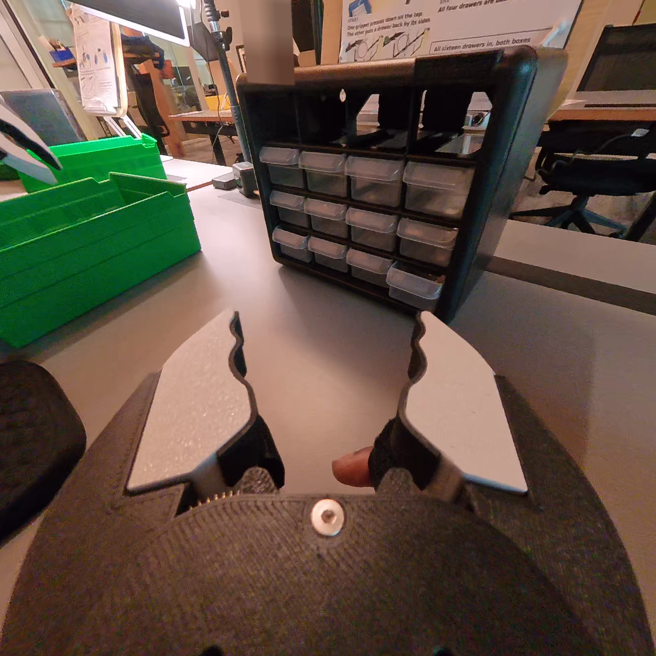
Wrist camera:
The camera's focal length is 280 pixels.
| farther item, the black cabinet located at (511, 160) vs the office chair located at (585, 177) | The office chair |
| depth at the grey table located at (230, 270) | 41.9 centimeters |
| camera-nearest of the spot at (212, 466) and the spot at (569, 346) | The spot at (212, 466) |
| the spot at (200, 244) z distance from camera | 49.2 centimeters |
